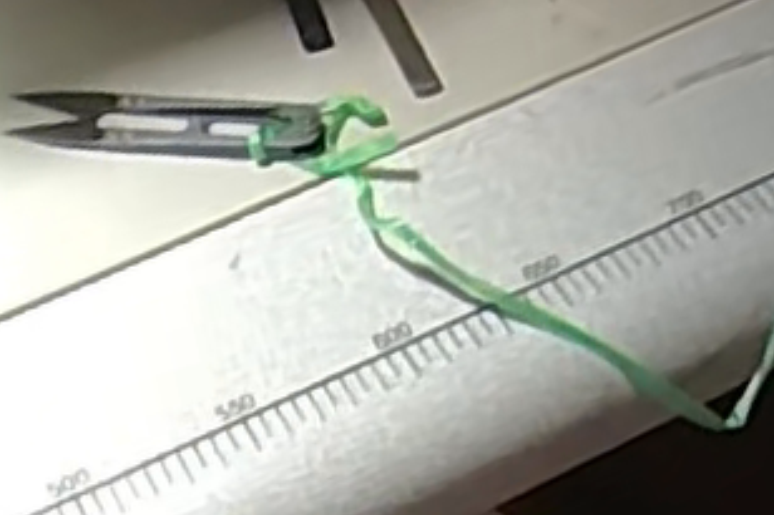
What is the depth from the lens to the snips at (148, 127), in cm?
44.8
